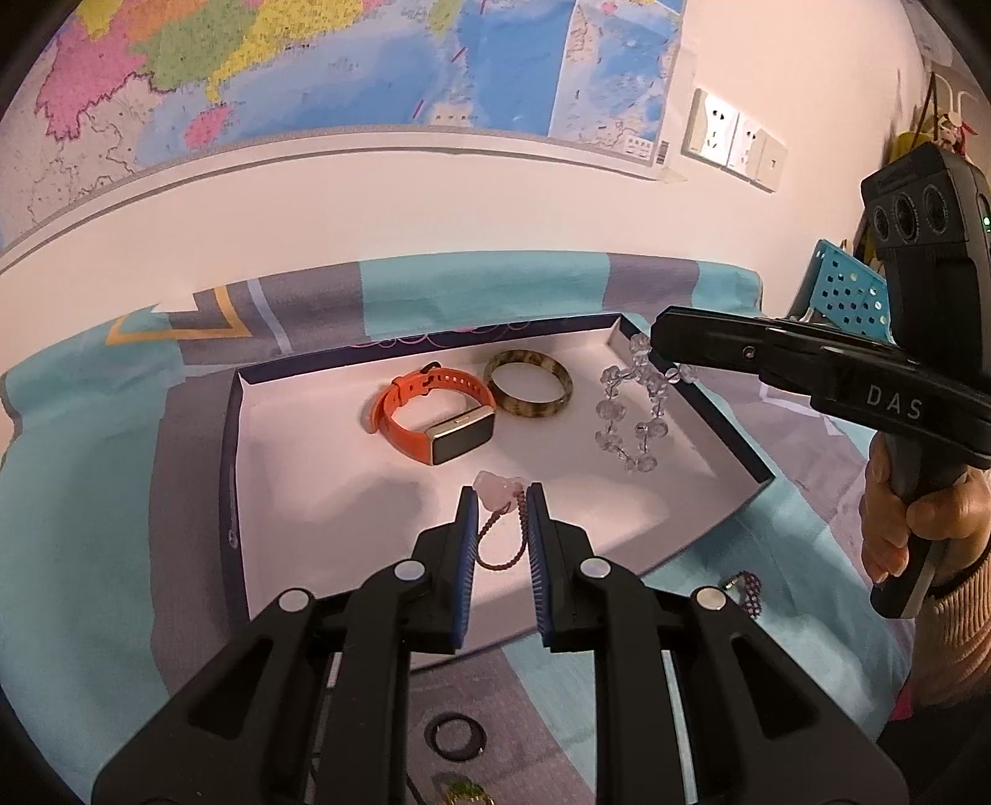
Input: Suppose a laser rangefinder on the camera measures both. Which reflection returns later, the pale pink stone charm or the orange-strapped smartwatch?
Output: the orange-strapped smartwatch
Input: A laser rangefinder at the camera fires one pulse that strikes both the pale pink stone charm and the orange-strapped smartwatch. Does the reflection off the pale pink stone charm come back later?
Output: no
